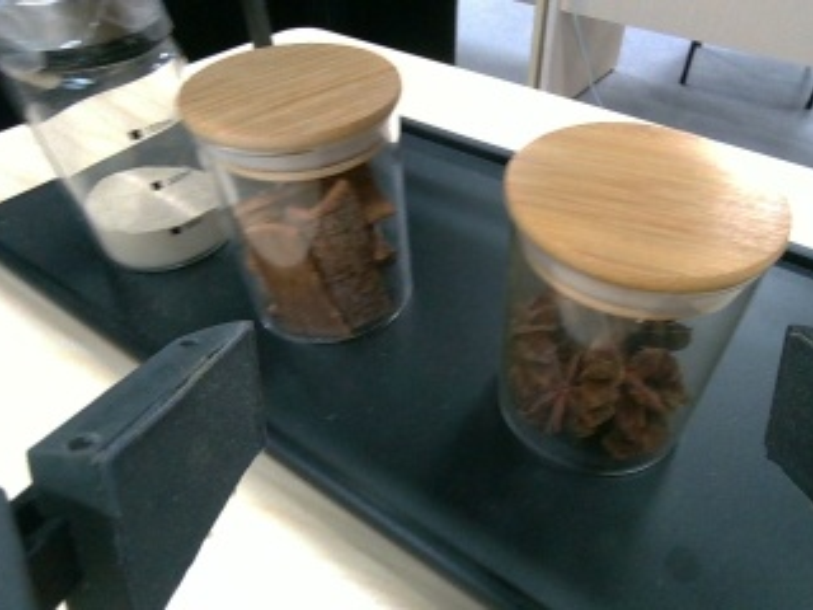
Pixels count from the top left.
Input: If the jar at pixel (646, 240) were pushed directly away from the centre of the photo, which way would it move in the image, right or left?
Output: right
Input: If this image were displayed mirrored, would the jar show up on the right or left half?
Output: left
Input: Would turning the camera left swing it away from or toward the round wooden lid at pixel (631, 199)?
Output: away from
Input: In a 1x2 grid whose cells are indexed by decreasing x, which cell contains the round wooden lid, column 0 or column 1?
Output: column 0
